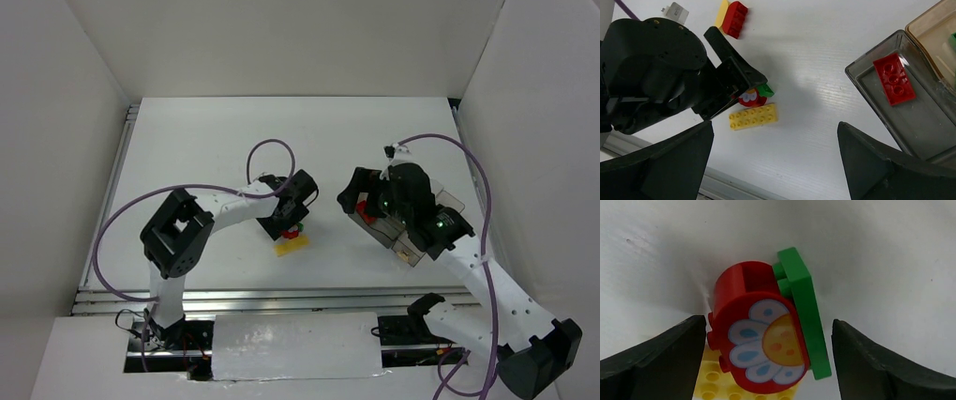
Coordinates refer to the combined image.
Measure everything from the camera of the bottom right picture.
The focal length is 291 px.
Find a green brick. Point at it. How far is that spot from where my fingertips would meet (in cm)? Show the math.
Where the fingertips would meet: at (766, 324), depth ≈ 14.9 cm
Green brick: at (801, 307), depth ≈ 12.6 cm
Ahead = object depth − fingertip depth = 12.6 − 14.9 = -2.3 cm
Right of the fingertips ≈ 1.6 cm
Down from the fingertips ≈ -1.0 cm
Distance = √(ahead² + right² + down²) = √((-2.3)² + 1.6² + (-1.0)²) = 3.0 cm
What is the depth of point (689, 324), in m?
0.130
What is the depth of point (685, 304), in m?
0.154
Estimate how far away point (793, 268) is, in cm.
12.7
